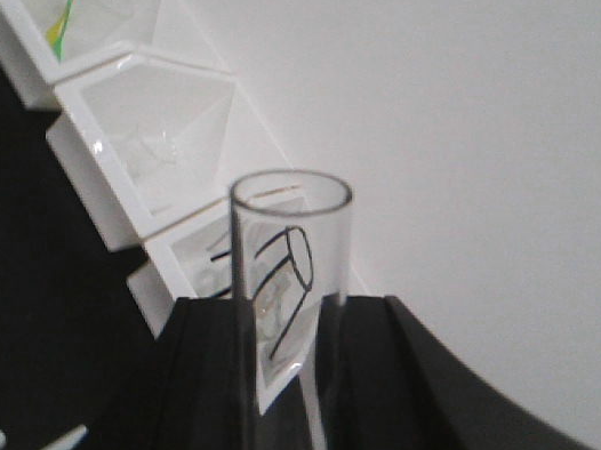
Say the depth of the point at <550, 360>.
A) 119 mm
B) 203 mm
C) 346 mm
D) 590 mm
D)
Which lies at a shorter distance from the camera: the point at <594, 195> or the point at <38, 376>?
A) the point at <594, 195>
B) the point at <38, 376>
B)
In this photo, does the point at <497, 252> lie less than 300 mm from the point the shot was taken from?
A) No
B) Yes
A)
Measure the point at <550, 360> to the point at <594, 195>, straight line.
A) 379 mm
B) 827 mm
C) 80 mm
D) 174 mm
D)
